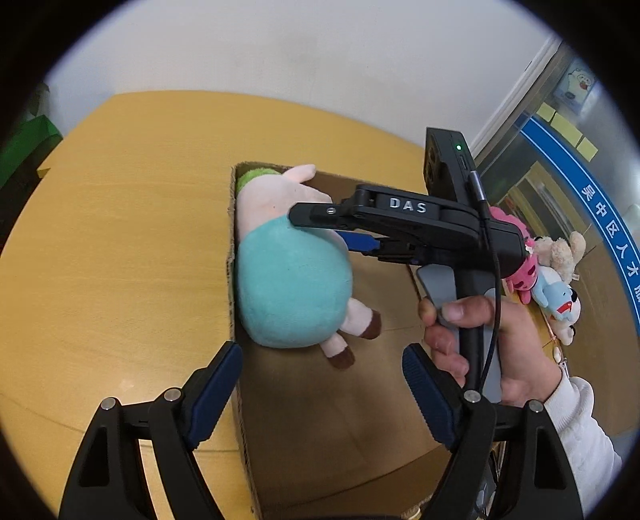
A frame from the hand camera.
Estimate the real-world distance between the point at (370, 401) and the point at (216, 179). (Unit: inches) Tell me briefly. Around 15.1 inches, point to point.
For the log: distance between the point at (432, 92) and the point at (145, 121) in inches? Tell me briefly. Around 34.0 inches, point to point.
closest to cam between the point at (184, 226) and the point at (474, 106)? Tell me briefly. It's the point at (184, 226).
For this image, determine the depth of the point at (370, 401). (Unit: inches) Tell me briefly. I'd estimate 10.0 inches.
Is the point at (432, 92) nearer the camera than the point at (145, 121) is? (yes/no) no
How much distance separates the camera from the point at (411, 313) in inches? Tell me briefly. 13.6 inches from the camera.
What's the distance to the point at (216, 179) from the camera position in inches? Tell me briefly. 13.6 inches, roughly.
